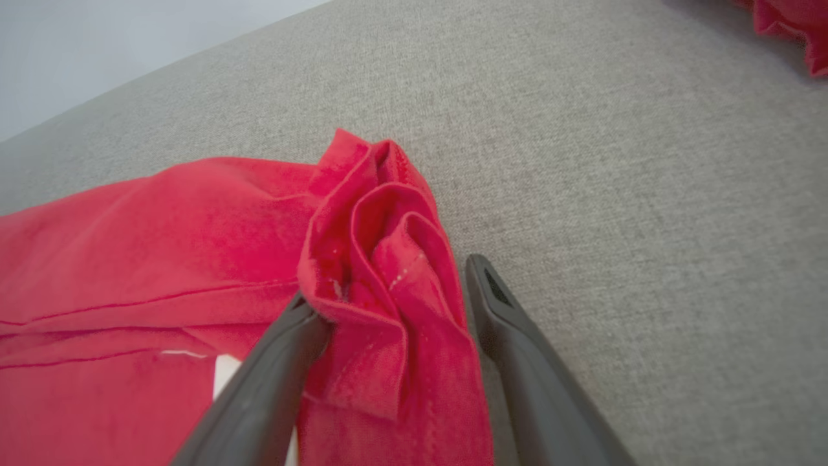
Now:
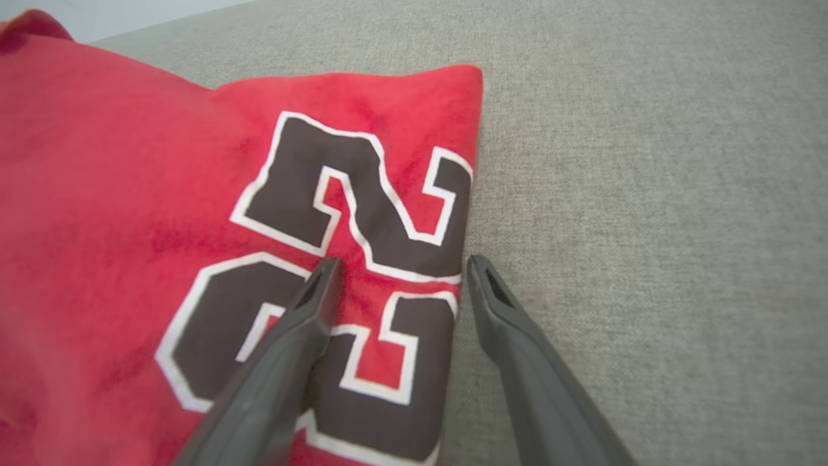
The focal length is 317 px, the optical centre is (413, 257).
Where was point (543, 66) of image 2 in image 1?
[298, 115]
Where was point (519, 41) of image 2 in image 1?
[288, 94]
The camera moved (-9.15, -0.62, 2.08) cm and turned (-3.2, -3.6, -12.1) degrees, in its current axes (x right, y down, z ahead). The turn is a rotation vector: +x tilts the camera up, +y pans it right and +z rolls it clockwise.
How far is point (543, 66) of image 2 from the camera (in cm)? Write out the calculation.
Same point in image 1: (298, 115)
Lens distortion: small
Corrected for the turn = (298, 115) rotated by (3.2, 3.6, 12.1) degrees = (351, 77)
Shift in x = 351 - 543 = -192 px
Pixels from centre = 351 - 413 = -62 px
Depth = (focal length * move right - pixels from centre * move ahead) / shift = (317 * (-9.15) - (-62) * 2.08) / (-192) = (-2900.55 - (-128.96)) / (-192) = -2771.59 / (-192) = 14.4 cm
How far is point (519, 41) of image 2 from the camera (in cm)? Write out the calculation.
Same point in image 1: (288, 94)
Lens distortion: small
Corrected for the turn = (288, 94) rotated by (3.2, 3.6, 12.1) degrees = (346, 53)
Shift in x = 346 - 519 = -173 px
Pixels from centre = 346 - 413 = -67 px
Depth = (focal length * move right - pixels from centre * move ahead) / shift = (317 * (-9.15) - (-67) * 2.08) / (-173) = (-2900.55 - (-139.36)) / (-173) = -2761.19 / (-173) = 16.0 cm
